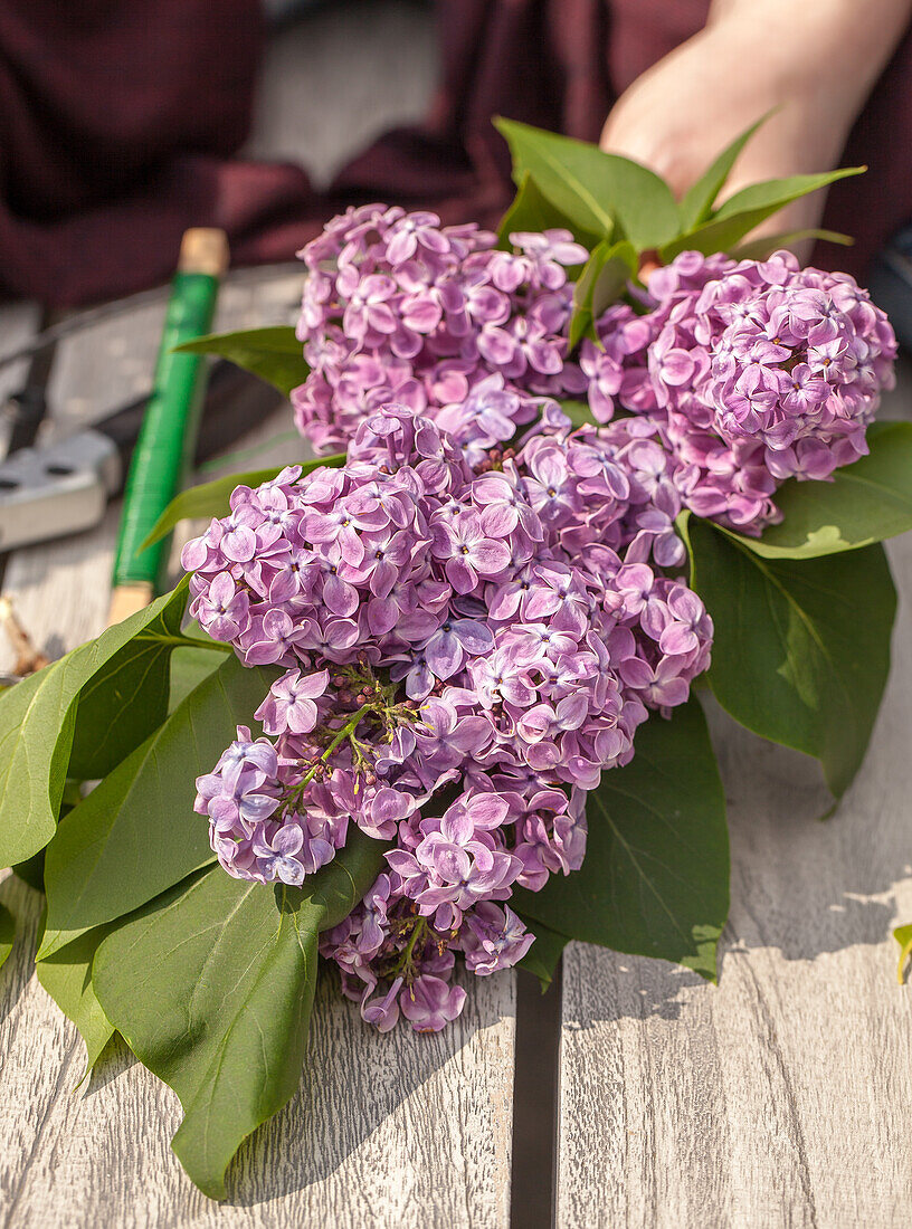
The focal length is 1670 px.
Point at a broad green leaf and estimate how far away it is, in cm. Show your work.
Position in the image: (225, 997)
Edges: (173, 1147), (354, 831)
Size in pixels = sqrt((354 - 173)^2 + (1147 - 831)^2) = 364 px
True size: about 9.3 cm
Depth = focal length * true size / size in pixels = 1670 * 9.3 / 364 = 42.7 cm
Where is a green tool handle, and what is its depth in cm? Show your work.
Position in the image: (164, 431)
Edges: (133, 584), (199, 274)
Size in pixels = sqrt((199 - 133)^2 + (584 - 274)^2) = 317 px
True size: about 11.6 cm
Depth = focal length * true size / size in pixels = 1670 * 11.6 / 317 = 61.1 cm
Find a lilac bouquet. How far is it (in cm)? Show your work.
Position in the image: (495, 562)
Edges: (323, 949), (686, 255)
Size in pixels = sqrt((686 - 323)^2 + (949 - 255)^2) = 783 px
True size: about 20.4 cm
Depth = focal length * true size / size in pixels = 1670 * 20.4 / 783 = 43.5 cm
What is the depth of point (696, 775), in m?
0.488
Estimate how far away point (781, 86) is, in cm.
60.4
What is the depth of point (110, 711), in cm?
45.5
